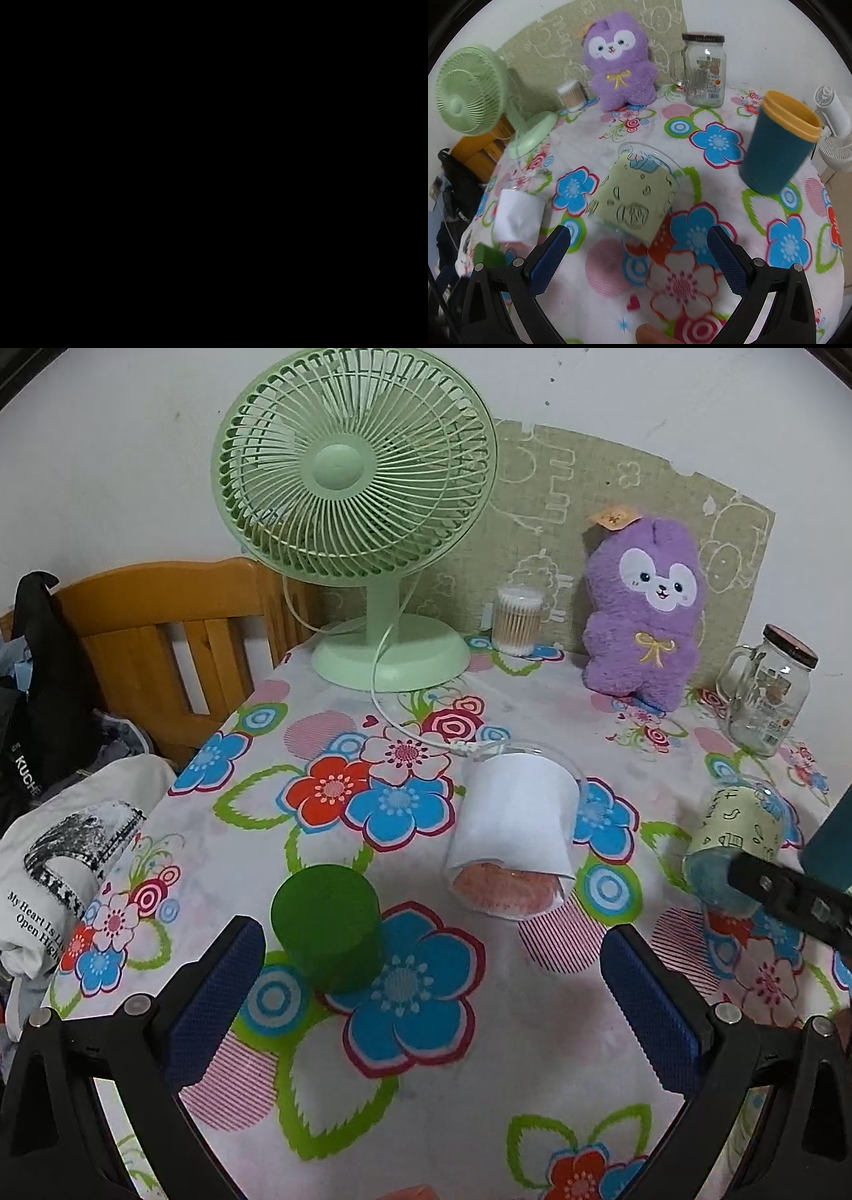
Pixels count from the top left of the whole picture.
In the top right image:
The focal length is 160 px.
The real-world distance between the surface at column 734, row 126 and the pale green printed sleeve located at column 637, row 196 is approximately 0.220 m.
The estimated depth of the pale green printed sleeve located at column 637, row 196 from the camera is 0.122 m.
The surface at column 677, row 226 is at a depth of 0.162 m.
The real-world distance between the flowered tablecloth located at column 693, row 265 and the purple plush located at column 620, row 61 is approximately 0.327 m.
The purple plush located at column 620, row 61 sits 0.237 m from the camera.
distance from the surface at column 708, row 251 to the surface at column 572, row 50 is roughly 0.470 m
